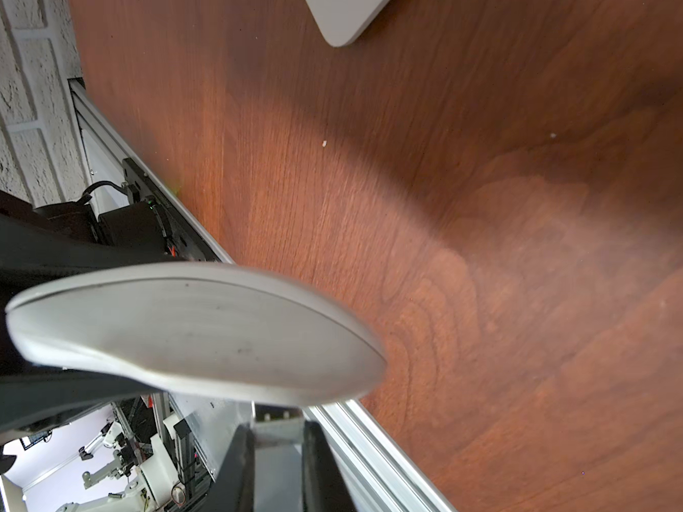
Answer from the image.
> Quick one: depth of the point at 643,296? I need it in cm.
12.4
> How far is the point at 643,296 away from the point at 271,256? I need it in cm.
19.8
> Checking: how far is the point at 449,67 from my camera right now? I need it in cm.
13.3
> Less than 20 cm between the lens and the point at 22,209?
yes
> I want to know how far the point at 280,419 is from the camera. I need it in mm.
92
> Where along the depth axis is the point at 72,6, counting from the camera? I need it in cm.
35.5
